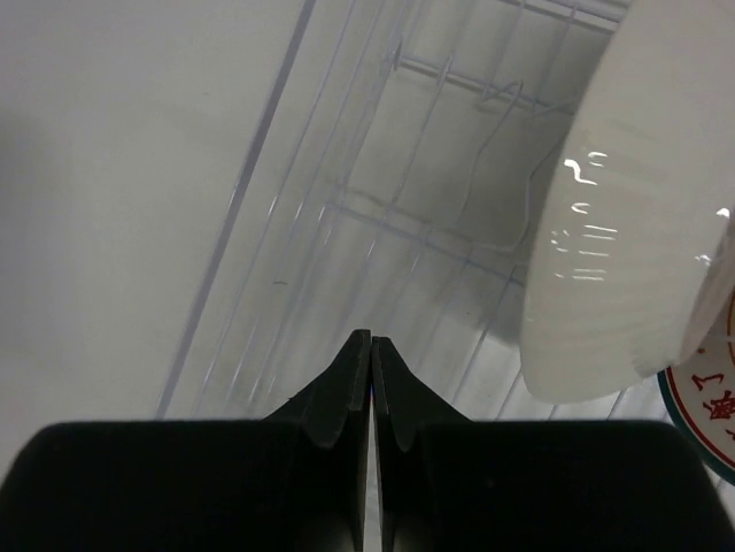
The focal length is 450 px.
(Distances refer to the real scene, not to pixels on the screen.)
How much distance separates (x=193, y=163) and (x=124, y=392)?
0.645 ft

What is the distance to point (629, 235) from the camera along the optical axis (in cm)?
14.3

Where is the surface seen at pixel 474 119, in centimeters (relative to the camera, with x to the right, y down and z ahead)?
(6.9, -11.3, 31.4)

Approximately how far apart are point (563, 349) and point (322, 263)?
0.21m

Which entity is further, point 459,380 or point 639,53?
point 459,380

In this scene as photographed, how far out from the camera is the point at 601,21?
298mm

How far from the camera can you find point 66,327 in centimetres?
37.9

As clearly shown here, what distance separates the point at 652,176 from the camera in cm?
13.7

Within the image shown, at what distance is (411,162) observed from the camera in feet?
1.05

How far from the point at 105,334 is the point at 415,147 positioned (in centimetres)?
29.4

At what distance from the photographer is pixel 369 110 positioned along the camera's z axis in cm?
32.6

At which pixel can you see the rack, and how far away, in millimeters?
[436, 150], 319 millimeters

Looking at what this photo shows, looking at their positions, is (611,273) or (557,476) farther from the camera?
(611,273)

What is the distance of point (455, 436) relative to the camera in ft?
0.11

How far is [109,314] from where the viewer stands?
372 mm

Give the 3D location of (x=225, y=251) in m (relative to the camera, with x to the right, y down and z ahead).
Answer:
(-0.117, -0.023, 0.351)

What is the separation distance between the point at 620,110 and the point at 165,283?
0.34m

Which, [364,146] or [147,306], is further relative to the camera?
[147,306]

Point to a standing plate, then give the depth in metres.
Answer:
[626,231], 0.143 metres
